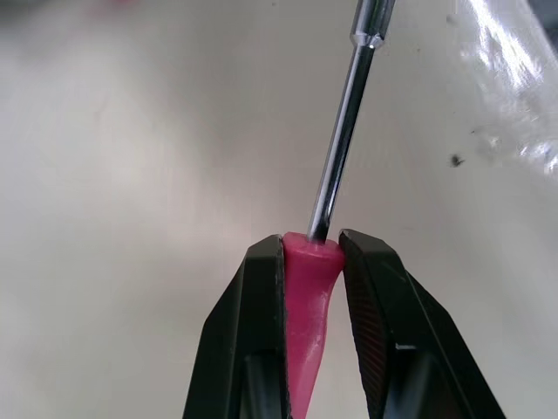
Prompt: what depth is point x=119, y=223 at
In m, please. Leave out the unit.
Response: 0.136

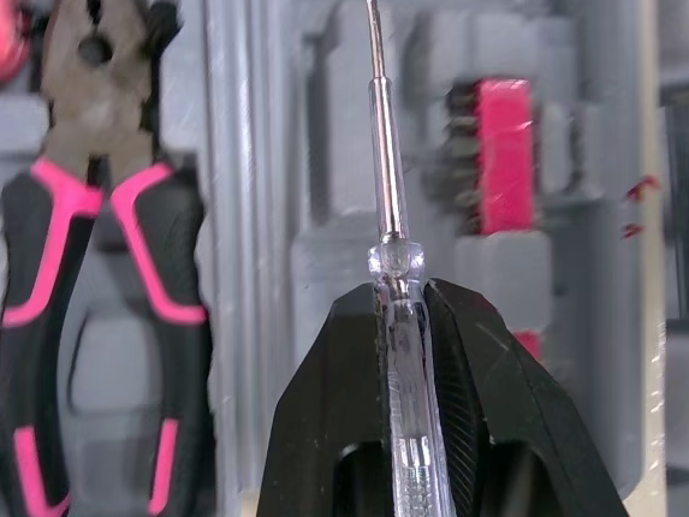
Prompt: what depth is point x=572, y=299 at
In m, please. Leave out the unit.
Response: 0.151

